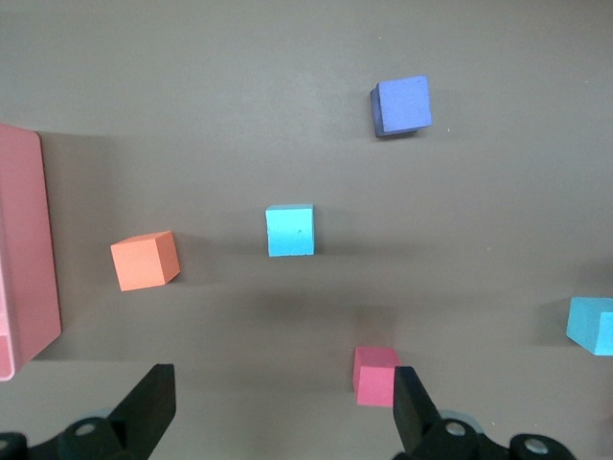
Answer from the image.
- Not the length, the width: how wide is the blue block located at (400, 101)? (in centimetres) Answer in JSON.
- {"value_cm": 7.0}
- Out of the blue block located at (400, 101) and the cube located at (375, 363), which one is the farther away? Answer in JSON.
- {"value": "cube"}
